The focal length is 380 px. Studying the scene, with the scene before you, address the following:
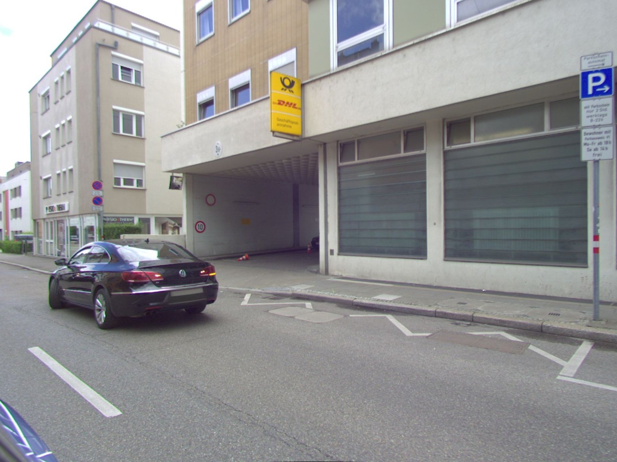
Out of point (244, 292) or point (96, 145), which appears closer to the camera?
point (244, 292)

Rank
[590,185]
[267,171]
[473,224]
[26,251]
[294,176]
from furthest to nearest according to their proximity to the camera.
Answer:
[26,251] → [294,176] → [267,171] → [473,224] → [590,185]

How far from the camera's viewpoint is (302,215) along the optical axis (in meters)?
23.6

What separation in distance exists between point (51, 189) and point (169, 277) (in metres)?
24.0

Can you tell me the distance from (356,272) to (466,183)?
155 inches

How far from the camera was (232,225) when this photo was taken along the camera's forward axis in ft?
65.3

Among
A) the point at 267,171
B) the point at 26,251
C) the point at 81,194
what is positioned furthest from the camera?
the point at 26,251

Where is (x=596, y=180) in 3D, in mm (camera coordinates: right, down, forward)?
(5514, -939, 7226)

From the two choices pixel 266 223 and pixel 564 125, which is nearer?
pixel 564 125

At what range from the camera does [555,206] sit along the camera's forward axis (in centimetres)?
775

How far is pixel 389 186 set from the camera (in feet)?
34.4

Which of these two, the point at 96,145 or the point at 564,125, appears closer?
the point at 564,125

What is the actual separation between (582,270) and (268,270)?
937 cm

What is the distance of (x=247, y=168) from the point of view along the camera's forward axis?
16567mm

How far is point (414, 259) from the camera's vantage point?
9892mm

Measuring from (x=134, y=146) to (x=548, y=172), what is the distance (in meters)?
19.9

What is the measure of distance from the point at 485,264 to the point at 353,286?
3144 millimetres

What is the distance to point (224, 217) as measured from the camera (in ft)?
63.9

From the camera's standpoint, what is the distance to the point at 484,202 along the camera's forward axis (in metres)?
8.66

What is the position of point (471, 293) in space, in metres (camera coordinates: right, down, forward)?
(3.57, 1.32, 8.36)

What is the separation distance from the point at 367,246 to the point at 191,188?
10.5 m

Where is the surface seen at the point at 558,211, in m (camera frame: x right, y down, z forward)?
(5.10, -0.38, 7.71)

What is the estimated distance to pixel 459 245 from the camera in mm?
9297
